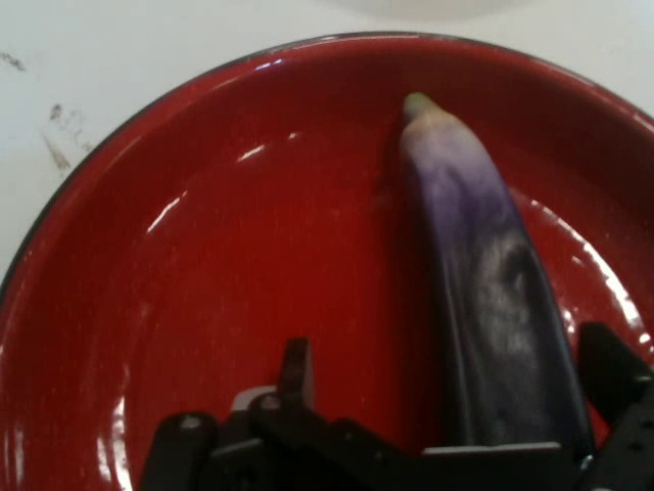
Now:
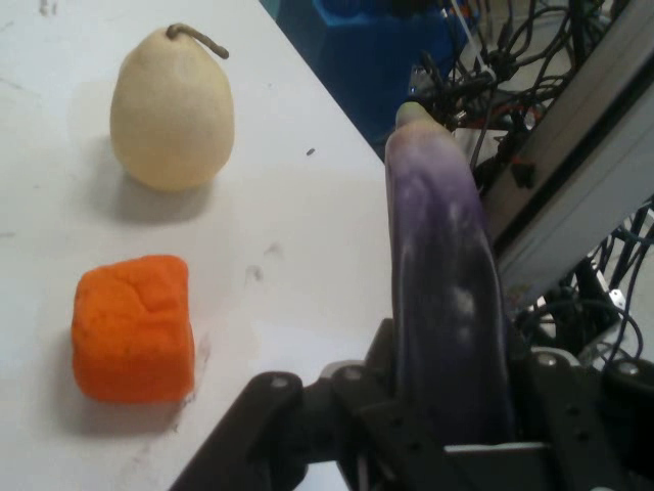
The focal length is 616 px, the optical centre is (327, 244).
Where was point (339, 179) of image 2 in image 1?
out of view
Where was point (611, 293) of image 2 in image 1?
out of view
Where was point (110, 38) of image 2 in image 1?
out of view
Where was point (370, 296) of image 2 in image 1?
out of view
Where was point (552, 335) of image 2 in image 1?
out of view
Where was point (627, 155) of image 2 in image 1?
out of view
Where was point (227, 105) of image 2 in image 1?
out of view
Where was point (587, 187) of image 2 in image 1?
out of view
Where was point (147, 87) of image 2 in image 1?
out of view
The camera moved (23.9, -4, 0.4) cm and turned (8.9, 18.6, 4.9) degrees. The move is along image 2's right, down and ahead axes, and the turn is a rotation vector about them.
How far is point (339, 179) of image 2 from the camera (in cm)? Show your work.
Same point in image 1: out of view, so can't triangulate
Depth by eye ≈ 40.6 cm
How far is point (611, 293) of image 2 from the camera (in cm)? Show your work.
Same point in image 1: out of view, so can't triangulate
Depth by eye ≈ 79.2 cm
